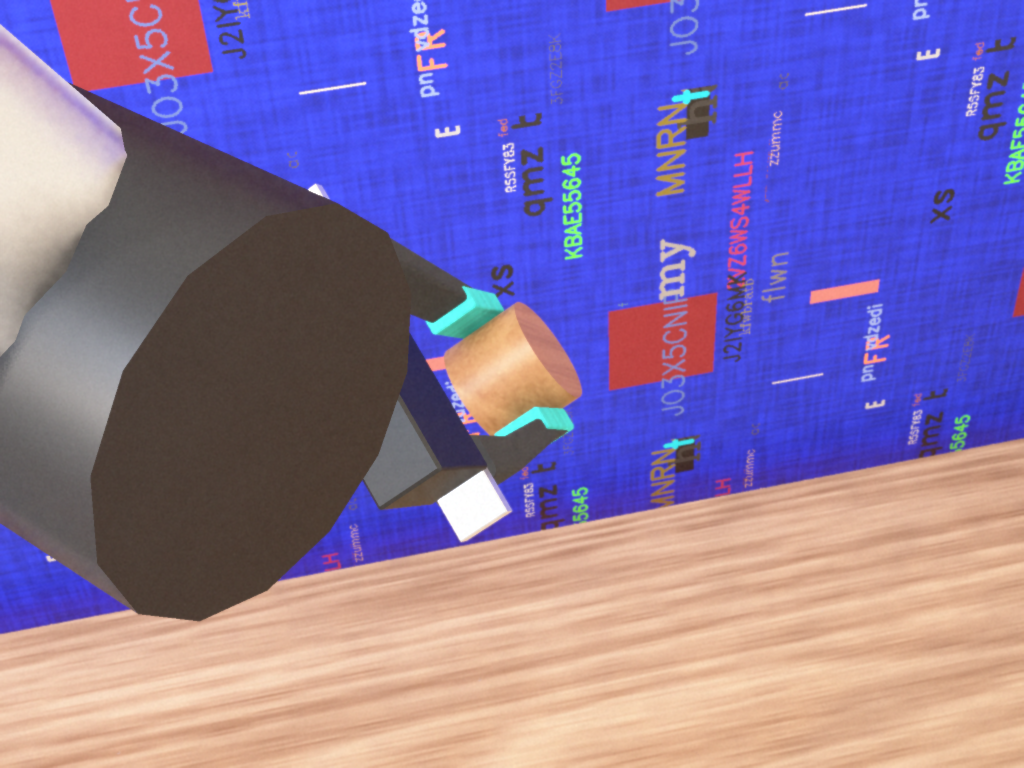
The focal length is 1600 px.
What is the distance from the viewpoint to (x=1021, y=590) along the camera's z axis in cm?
95.6

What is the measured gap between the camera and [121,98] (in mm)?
770

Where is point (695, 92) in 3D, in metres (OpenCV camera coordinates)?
(0.096, -0.152, 0.837)

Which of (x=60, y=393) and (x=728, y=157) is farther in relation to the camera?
(x=728, y=157)

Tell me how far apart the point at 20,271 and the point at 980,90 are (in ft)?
2.21

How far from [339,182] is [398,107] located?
5.3 cm

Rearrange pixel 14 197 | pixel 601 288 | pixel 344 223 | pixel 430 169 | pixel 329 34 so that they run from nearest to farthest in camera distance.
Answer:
pixel 14 197 < pixel 344 223 < pixel 329 34 < pixel 430 169 < pixel 601 288

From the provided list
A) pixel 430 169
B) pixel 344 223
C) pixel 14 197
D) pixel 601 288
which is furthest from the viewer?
pixel 601 288

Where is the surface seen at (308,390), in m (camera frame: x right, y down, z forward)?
(-0.046, 0.001, 0.365)

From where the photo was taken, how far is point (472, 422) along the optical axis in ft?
3.17

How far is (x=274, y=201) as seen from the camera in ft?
1.11

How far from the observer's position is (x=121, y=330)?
1.034ft

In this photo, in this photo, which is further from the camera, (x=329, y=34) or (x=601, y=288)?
(x=601, y=288)

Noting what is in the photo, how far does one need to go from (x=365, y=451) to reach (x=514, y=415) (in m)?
0.25

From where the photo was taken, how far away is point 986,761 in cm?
87.3

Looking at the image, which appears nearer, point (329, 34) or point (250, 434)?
point (250, 434)

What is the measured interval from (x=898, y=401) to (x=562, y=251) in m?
0.28

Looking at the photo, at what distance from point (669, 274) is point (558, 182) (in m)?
0.10

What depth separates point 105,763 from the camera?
2.948 ft

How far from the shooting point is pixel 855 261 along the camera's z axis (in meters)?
0.94

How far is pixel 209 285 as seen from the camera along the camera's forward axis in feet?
1.06

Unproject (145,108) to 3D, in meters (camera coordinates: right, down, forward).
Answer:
(-0.177, -0.133, 0.776)

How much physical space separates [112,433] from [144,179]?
5.8cm
